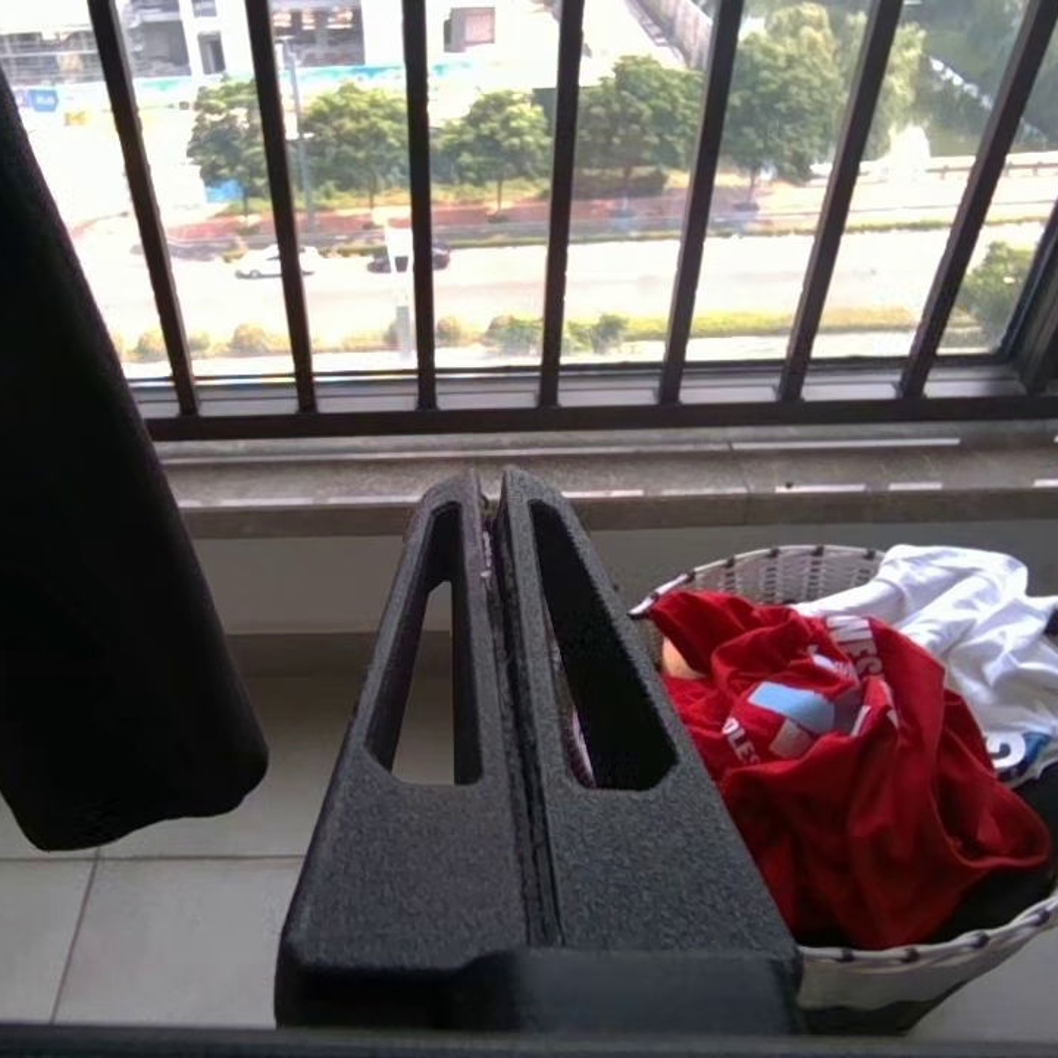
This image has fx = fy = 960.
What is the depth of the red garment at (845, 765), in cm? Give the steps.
Real size ~ 23.9 cm
Opposite edges: (737, 596), (944, 919)
Size in the image = sqrt((944 - 737)**2 + (919 - 596)**2) = 384 px
Depth = focal length * real size / size in the image = 960 * 23.9 / 384 = 59.8 cm
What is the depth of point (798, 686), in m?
0.59
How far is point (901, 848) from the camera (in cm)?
55.6
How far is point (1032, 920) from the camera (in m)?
0.56
